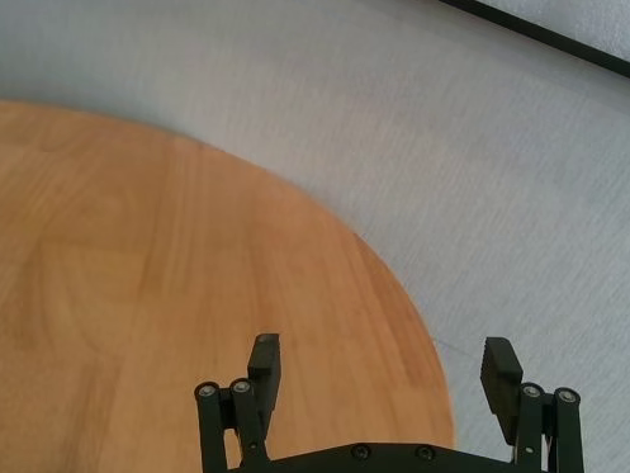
Along the viewing direction, how far away is the tabletop @ x=108, y=252? That's 38.9 centimeters.
Camera-to-spot at x=221, y=208 range? Looks like 48.9 centimeters.
What distance is there between the spot at x=221, y=208 and the spot at x=401, y=192? Estimated: 19.6 centimeters.
What is the direct line distance between the tabletop @ x=108, y=252 and the spot at x=483, y=58? I'd say 37.3 centimeters.
